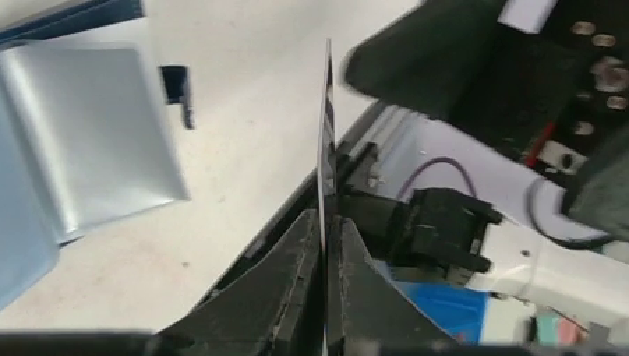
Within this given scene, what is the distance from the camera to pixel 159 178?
0.986 ft

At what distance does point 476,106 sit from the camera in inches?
9.78

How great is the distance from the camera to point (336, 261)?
0.360 feet

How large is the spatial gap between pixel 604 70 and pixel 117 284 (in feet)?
0.875

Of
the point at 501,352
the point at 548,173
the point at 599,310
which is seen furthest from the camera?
the point at 599,310

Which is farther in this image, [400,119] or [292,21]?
[400,119]

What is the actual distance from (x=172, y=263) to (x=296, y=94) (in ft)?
0.565

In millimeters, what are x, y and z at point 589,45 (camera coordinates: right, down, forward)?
(109, -53, 232)

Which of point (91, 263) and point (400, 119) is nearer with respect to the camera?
point (91, 263)

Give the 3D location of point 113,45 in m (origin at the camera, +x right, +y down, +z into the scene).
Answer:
(-0.087, -0.058, 0.267)

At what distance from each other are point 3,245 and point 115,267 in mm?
91

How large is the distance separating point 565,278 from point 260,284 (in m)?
0.469

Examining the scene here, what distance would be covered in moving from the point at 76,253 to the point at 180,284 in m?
0.098

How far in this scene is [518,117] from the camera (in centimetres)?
23.6

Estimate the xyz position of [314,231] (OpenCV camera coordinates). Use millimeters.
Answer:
(0, 11, 131)

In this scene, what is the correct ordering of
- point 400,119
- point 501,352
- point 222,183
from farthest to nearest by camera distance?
1. point 400,119
2. point 222,183
3. point 501,352

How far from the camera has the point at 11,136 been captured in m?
0.242

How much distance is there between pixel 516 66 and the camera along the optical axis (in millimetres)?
240

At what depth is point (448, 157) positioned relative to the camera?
0.872m

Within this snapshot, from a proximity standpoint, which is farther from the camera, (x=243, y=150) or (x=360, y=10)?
(x=360, y=10)

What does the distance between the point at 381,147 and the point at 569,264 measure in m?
0.261

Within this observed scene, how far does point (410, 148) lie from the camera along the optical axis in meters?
0.821

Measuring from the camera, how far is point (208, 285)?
0.424 m
